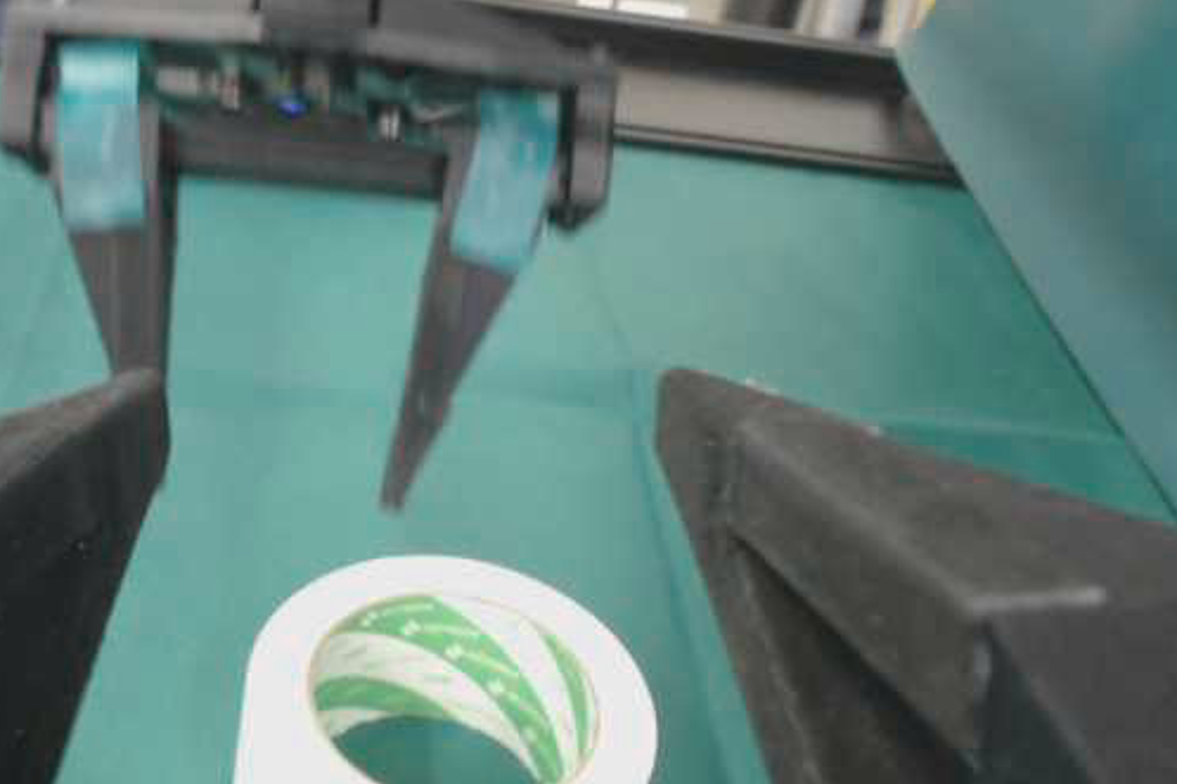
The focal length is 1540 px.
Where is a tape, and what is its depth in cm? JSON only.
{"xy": [472, 645], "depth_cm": 41.7}
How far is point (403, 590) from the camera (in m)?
0.407
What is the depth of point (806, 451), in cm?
11.8
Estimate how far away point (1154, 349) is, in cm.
64.8
